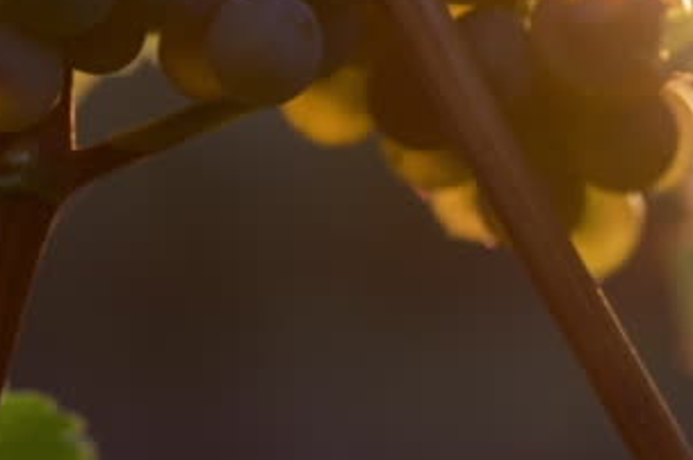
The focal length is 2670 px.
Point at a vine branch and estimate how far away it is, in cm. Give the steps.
Position in the image: (149, 140)
Edges: (69, 176), (247, 105)
Apparent size = √((247 - 69)² + (176 - 105)²) = 192 px
Physical size ≈ 1.9 cm
Distance from the camera = focal length × physical size / apparent size = 2670 × 1.9 / 192 = 26.4 cm
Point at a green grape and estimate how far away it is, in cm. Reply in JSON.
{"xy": [598, 33], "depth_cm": 28.2}
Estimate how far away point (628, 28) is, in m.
0.28
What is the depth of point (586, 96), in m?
0.29
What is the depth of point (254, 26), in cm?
26.0
